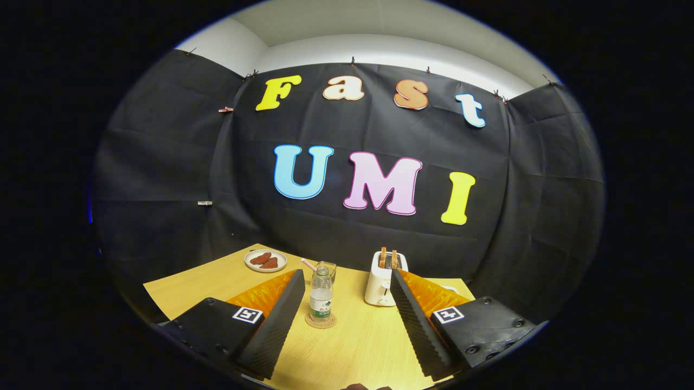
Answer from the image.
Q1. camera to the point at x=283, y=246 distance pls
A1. 91.3 centimetres

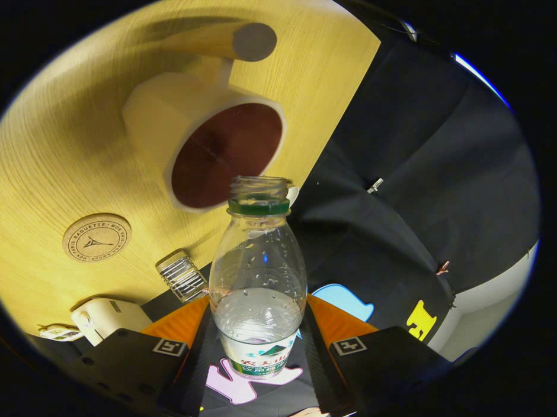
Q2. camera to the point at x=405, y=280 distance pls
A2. 72.7 centimetres

